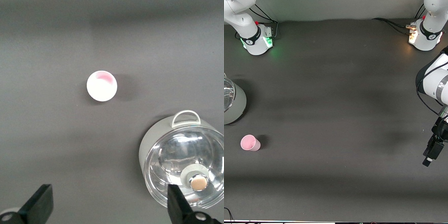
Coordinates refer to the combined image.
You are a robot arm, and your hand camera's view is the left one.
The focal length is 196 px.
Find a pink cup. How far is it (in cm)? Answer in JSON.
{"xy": [101, 85], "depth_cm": 56.7}
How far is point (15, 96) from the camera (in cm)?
58.2
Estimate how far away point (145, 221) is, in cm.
67.8
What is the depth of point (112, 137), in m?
0.609
